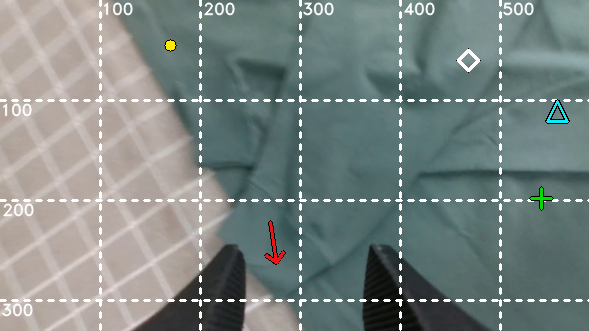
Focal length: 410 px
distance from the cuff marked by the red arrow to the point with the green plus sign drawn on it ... 21 centimeters.
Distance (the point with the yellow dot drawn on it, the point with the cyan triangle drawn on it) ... 32 centimeters.
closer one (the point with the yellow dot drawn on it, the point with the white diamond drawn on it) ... The point with the white diamond drawn on it.
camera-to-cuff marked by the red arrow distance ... 35 centimeters.
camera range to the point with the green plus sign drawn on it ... 30 centimeters.
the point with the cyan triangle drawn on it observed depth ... 30 centimeters.
